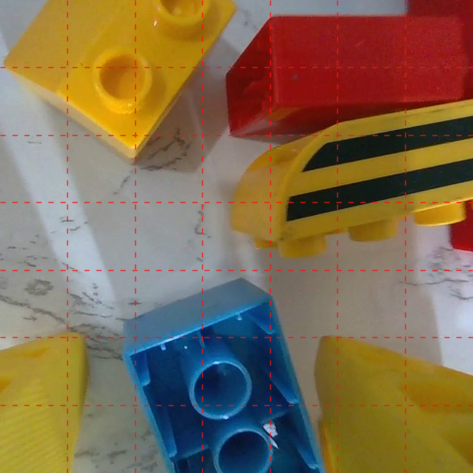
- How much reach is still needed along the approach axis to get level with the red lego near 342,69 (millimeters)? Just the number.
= 6
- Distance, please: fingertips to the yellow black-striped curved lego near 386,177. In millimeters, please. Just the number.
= 58
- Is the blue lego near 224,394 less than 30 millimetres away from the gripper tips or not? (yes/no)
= Yes.
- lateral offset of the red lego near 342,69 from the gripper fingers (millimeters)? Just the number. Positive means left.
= -25
